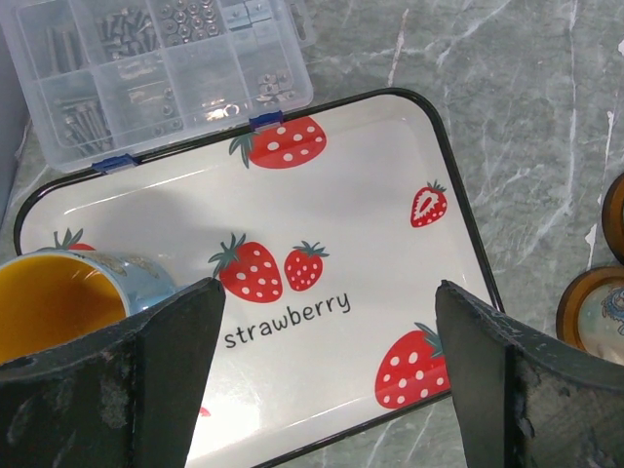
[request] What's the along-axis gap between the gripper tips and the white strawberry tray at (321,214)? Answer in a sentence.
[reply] Measured along the approach axis, the fingertips are short of the white strawberry tray at (321,214) by 163 mm.
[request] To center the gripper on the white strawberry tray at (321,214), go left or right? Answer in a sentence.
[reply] Relative to the end effector, the white strawberry tray at (321,214) falls on the left.
